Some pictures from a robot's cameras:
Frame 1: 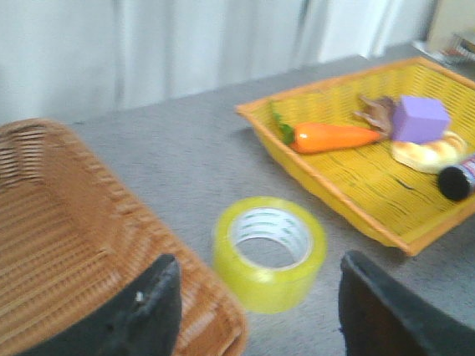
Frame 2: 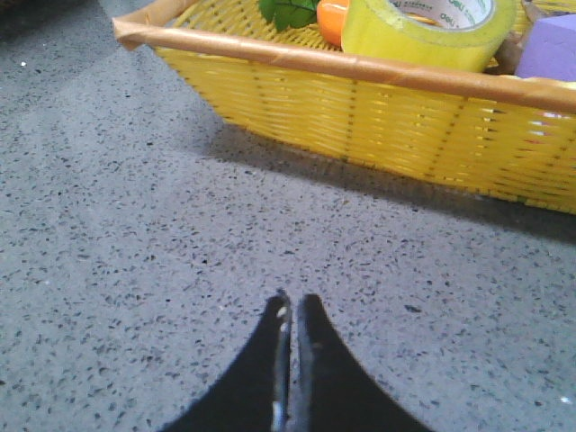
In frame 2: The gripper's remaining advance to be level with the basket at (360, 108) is 10 cm.
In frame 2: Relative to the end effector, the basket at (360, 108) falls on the right.
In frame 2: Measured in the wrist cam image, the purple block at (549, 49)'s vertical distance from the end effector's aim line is 6 cm up.
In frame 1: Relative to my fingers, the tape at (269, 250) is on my right.
